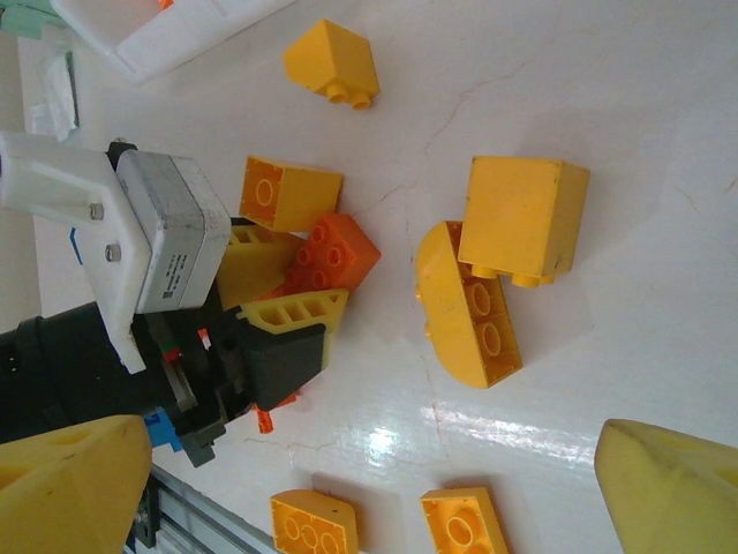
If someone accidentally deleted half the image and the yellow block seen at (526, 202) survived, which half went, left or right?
left
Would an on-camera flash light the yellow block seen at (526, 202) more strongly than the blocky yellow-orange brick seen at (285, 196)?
yes
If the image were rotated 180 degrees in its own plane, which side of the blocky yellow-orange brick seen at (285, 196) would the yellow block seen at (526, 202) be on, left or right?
left
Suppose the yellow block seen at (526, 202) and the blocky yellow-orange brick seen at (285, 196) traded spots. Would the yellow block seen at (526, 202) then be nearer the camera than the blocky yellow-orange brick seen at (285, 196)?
no
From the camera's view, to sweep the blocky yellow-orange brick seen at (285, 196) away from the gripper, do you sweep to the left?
yes
